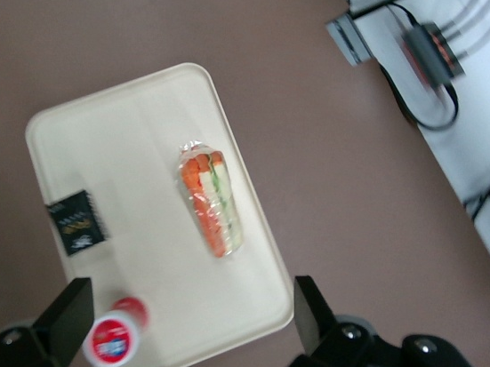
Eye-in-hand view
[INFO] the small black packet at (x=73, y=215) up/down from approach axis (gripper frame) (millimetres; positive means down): 49
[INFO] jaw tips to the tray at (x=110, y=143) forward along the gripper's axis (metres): 0.33
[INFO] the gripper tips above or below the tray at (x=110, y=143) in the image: below
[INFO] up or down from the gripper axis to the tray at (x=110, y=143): up
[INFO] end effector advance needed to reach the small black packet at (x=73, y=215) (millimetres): 272
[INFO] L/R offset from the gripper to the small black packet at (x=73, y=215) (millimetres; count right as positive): -175
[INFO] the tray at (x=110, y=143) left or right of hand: left
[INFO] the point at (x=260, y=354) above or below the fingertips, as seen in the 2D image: below
